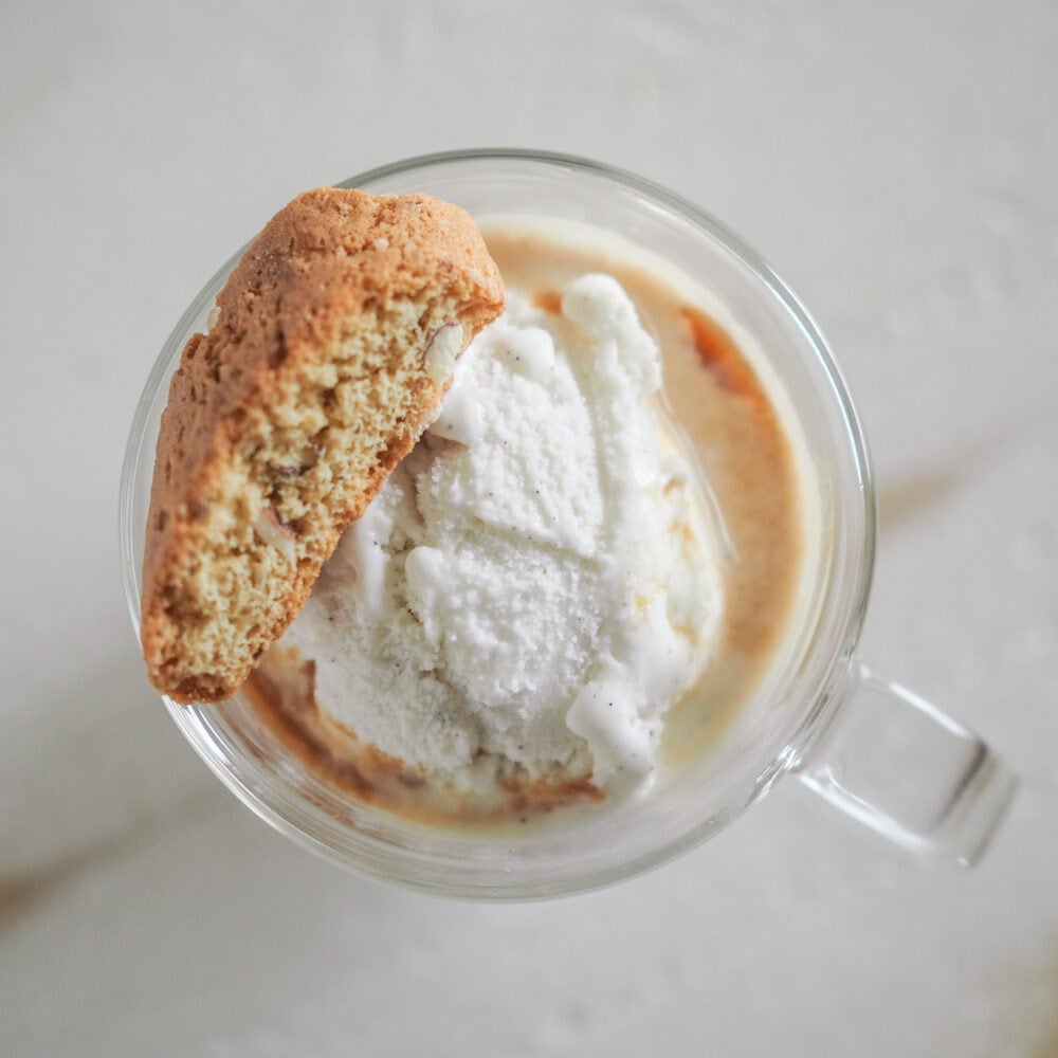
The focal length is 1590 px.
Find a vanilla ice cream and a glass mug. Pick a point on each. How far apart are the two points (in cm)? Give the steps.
Vanilla ice cream: at (529, 562), depth ≈ 17.4 cm
Glass mug: at (767, 734), depth ≈ 19.3 cm
Difference in the image plane ≈ 3.6 cm
Depth difference = 19.3 − 17.4 = 1.9 cm
Straight-line distance = √(difference in the image plane² + depth difference²) = √(3.6² + 1.9²) = 4.1 cm
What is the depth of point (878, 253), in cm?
21.5
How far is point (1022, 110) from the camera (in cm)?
21.8
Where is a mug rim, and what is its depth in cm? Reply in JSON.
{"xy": [833, 666], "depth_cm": 19.0}
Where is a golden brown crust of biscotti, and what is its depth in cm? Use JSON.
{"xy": [297, 416], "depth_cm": 15.1}
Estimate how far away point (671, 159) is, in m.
0.212
